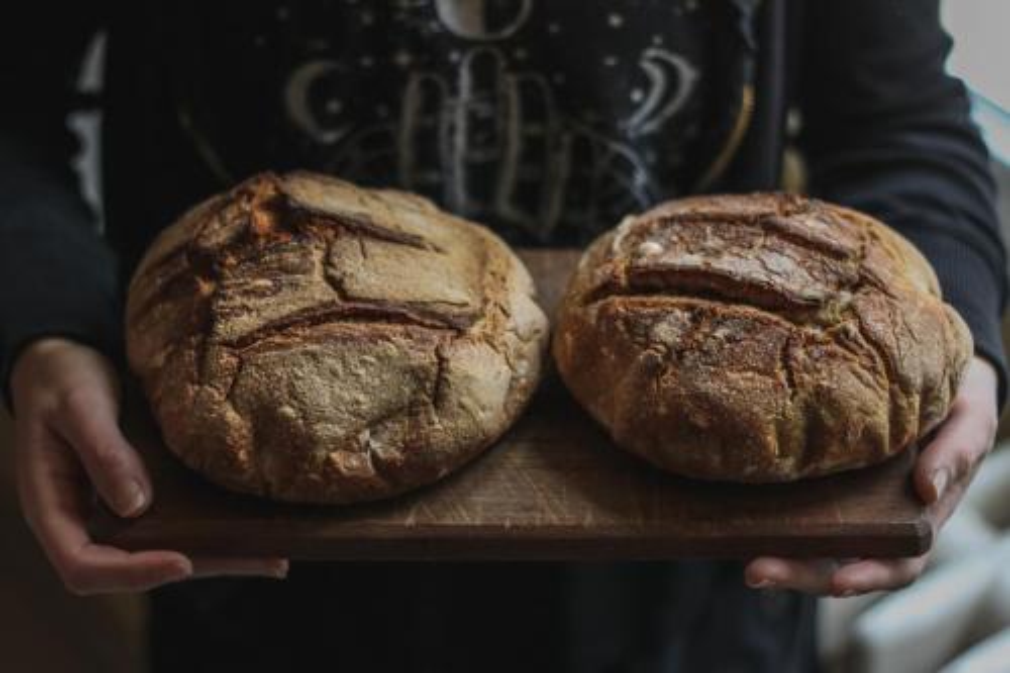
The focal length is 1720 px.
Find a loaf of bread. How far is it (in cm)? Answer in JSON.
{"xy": [332, 338], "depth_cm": 89.6}
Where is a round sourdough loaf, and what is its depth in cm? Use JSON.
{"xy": [760, 336], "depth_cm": 89.5}
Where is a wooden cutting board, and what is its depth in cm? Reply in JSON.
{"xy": [540, 500], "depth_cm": 91.0}
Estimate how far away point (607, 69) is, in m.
1.03
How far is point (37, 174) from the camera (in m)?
1.08
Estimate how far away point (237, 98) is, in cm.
105.7
